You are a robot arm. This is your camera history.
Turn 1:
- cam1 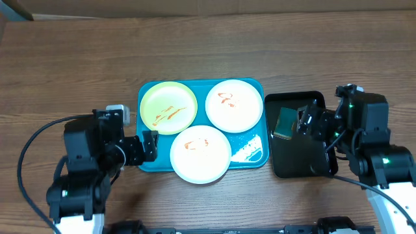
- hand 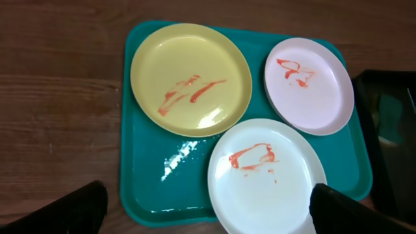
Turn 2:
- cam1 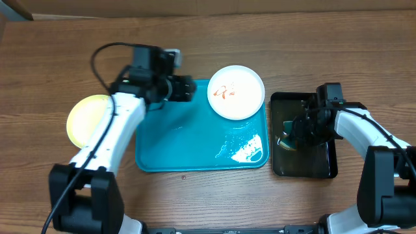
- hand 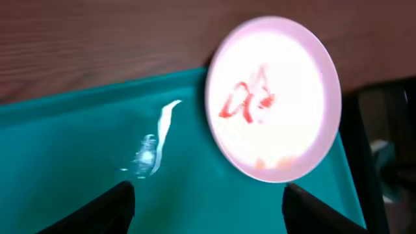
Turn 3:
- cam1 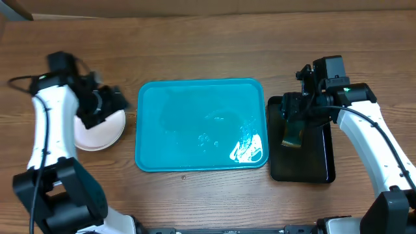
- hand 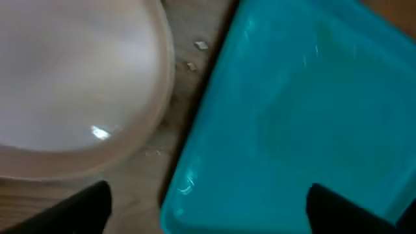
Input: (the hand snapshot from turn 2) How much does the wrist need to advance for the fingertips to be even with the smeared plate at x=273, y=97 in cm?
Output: Approximately 18.0cm.
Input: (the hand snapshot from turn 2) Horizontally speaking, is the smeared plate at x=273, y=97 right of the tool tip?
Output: Yes.
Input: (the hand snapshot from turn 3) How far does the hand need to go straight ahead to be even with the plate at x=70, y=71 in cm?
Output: 9.0cm from the fingertips.
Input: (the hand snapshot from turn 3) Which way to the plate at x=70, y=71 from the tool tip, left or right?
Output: Left, as far as I can tell.
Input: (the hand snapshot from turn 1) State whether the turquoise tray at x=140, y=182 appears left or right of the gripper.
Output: Left for the turquoise tray at x=140, y=182.
